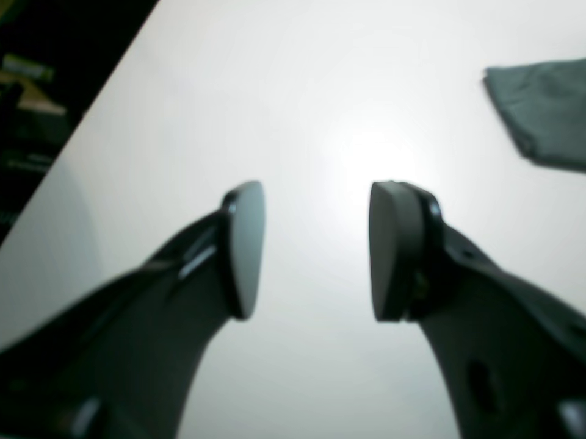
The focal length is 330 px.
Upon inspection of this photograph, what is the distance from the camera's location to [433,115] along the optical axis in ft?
0.959

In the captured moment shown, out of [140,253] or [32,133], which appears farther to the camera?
[32,133]

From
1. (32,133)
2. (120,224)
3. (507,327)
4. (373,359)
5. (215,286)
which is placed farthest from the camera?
(32,133)

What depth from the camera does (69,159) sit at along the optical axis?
332 mm

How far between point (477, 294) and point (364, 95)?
28.1 centimetres

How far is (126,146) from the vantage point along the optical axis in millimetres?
329

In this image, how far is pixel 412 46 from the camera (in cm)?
33.6

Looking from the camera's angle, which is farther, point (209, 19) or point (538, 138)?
point (209, 19)

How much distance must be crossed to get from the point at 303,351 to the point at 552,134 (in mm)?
268

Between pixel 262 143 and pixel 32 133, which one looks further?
pixel 32 133

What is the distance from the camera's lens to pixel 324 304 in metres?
0.233

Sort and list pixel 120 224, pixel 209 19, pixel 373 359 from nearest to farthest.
pixel 373 359, pixel 120 224, pixel 209 19

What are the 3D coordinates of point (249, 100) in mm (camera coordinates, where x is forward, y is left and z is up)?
(332, 42, 117)

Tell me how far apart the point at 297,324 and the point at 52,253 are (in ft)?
0.696

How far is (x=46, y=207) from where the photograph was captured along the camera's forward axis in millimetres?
310

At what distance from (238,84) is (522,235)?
0.293 metres

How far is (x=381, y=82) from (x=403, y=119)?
52 millimetres

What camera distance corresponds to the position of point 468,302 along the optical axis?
0.073 meters

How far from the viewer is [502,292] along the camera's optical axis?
63 millimetres

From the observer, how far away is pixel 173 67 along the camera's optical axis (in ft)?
1.215

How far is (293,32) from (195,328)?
370 mm

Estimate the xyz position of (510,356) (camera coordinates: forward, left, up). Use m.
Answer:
(0.059, -0.042, -0.026)

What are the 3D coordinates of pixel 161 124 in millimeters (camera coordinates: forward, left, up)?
(335, 127, 92)
